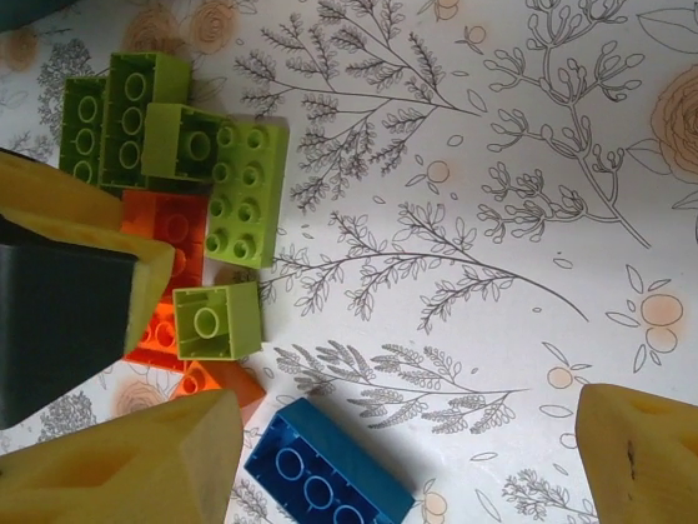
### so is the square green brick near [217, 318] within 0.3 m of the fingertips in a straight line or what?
yes

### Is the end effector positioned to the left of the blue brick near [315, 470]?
no

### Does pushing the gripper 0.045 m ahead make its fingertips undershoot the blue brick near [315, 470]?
yes

